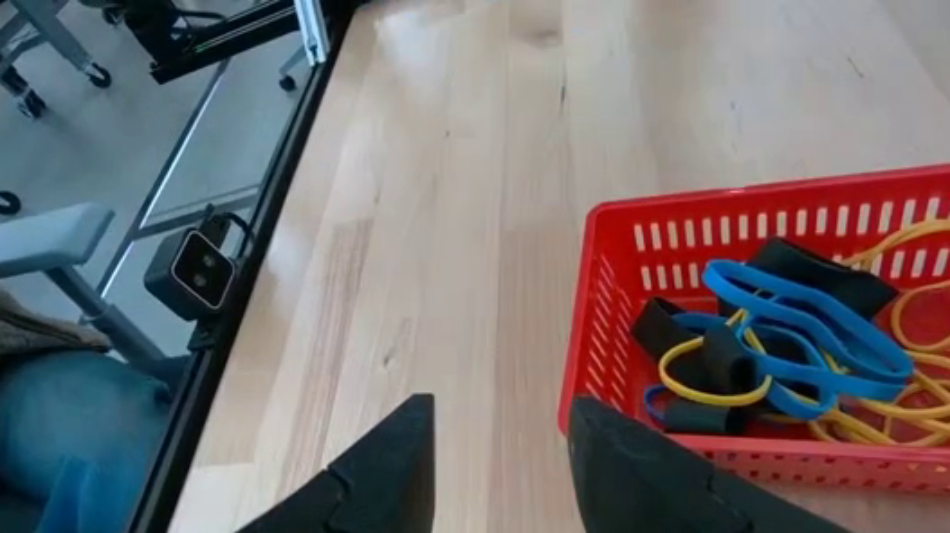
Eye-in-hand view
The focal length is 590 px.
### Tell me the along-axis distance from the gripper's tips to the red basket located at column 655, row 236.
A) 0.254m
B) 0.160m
B)

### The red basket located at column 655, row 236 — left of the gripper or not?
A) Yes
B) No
B)

